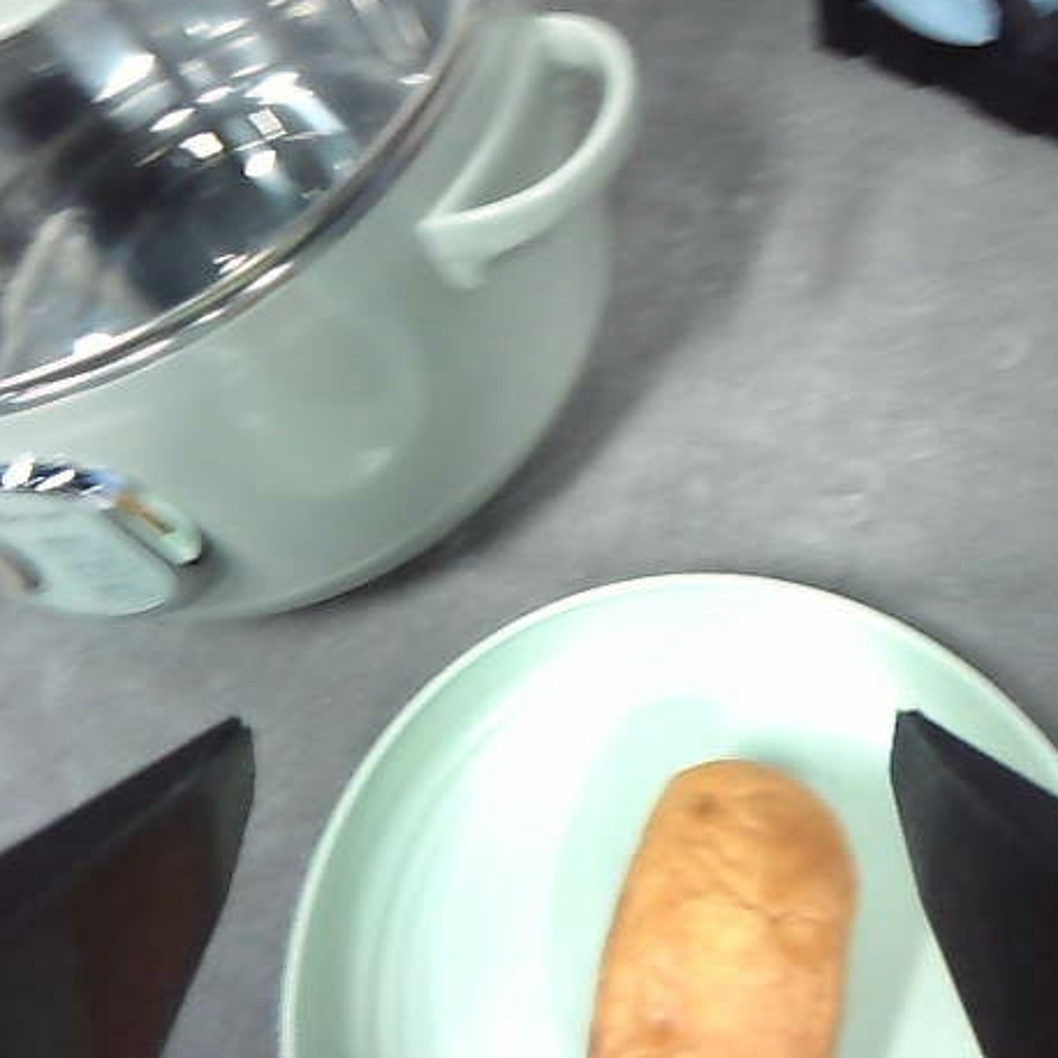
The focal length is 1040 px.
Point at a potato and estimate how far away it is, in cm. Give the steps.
Pixel: (728, 922)
Edges: (618, 903), (851, 929)
Size in the image = √((851 − 618)² + (929 − 903)²) = 234 px
Physical size ≈ 4.9 cm
Depth = focal length × physical size ÷ size in the image = 1040 × 4.9 ÷ 234 = 21.8 cm
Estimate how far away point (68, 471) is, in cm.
24.7
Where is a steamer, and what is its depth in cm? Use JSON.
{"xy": [278, 390], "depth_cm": 24.7}
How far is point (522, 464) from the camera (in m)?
0.33
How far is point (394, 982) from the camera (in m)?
0.27
